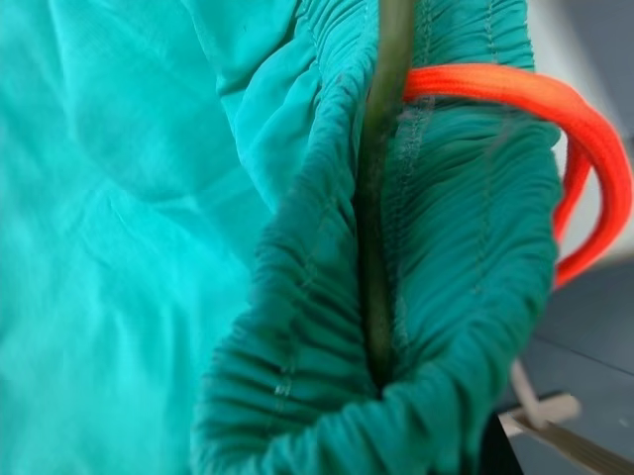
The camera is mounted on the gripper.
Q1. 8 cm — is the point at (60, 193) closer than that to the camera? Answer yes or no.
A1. No

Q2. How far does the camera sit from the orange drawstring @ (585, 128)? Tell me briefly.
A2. Looking through the camera, the orange drawstring @ (585, 128) is about 7.9 cm away.

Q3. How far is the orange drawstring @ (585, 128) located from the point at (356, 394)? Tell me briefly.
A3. The distance from the orange drawstring @ (585, 128) to the point at (356, 394) is 7.1 cm.

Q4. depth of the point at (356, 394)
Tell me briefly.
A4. The point at (356, 394) appears at a camera distance of 7.0 cm.

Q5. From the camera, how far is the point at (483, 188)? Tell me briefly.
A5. Looking through the camera, the point at (483, 188) is about 7.7 cm away.

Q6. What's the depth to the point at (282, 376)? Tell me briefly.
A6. Along the camera's viewing axis, the point at (282, 376) is 6.7 cm out.

